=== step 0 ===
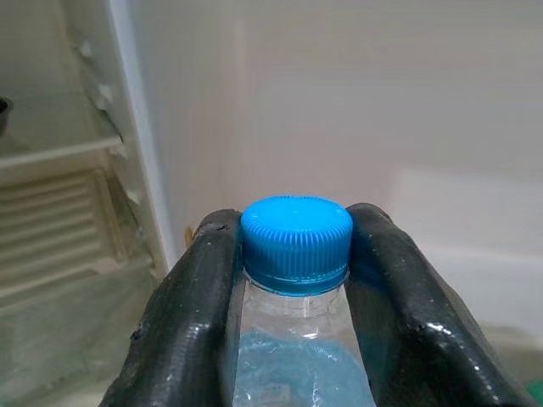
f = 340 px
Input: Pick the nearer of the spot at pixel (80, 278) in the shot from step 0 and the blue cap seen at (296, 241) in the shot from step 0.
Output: The blue cap seen at (296, 241) in the shot from step 0
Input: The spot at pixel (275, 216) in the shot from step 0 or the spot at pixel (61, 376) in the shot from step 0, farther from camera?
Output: The spot at pixel (61, 376) in the shot from step 0
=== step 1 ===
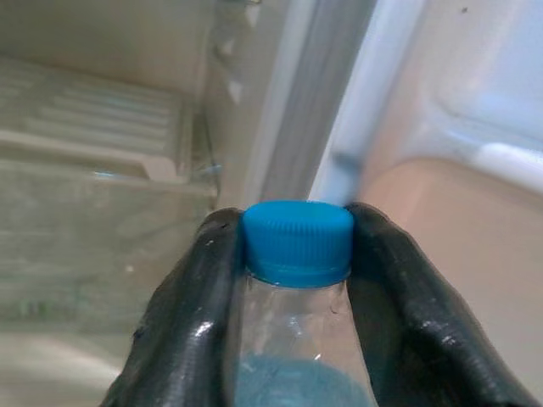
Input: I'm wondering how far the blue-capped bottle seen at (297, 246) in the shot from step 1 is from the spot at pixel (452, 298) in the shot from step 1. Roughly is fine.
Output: 35 millimetres
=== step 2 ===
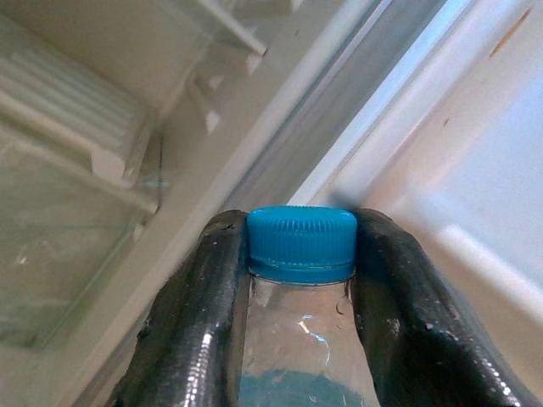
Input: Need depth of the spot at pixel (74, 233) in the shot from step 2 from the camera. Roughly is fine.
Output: 333 millimetres
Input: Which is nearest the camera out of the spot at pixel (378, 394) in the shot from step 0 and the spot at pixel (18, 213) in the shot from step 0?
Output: The spot at pixel (378, 394) in the shot from step 0
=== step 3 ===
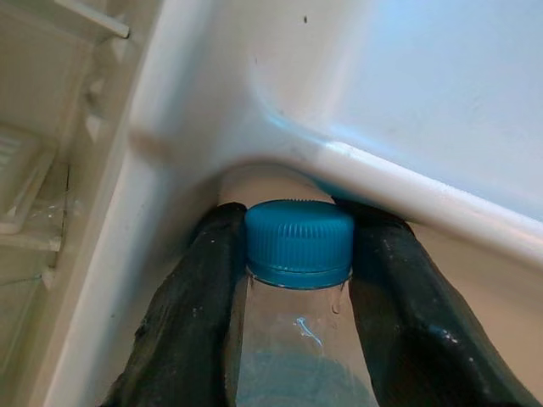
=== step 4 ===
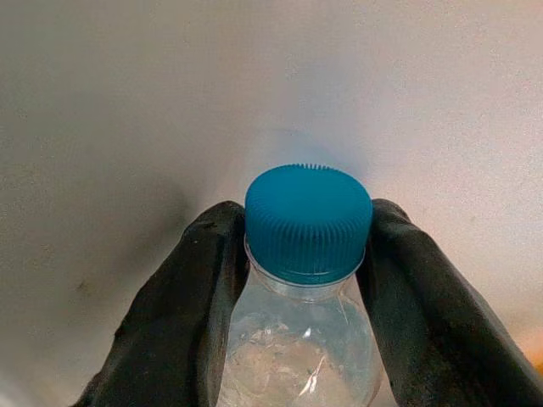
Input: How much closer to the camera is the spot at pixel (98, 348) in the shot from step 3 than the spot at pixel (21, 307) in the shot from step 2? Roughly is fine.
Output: 284 millimetres
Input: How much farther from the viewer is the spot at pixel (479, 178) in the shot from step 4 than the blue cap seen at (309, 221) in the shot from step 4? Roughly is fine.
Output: 37 millimetres
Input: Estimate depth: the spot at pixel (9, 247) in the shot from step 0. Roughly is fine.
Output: 459 millimetres
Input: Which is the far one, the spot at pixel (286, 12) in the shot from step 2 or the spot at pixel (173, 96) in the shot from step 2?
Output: The spot at pixel (173, 96) in the shot from step 2
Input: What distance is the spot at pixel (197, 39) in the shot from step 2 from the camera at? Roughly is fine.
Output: 503 millimetres
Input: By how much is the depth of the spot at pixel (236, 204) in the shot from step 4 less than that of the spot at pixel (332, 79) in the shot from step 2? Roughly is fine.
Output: 104 millimetres
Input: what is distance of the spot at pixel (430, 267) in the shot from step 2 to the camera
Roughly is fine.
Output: 67 millimetres
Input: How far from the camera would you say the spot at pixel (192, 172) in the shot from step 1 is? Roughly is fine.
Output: 333 millimetres
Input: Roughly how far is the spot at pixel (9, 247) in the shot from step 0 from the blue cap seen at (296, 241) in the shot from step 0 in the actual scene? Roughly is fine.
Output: 527 millimetres
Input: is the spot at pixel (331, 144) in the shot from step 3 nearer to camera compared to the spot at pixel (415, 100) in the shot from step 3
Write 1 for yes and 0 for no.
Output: 1
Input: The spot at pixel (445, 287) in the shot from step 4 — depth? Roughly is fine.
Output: 62 millimetres
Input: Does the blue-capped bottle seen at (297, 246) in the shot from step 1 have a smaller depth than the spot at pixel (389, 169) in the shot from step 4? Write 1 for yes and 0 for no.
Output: 1
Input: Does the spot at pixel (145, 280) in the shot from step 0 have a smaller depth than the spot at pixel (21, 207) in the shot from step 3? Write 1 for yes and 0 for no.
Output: 0
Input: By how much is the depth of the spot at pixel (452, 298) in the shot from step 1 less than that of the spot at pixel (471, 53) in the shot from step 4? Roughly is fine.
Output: 27 millimetres
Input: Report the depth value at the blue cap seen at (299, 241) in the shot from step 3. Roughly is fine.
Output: 78 millimetres
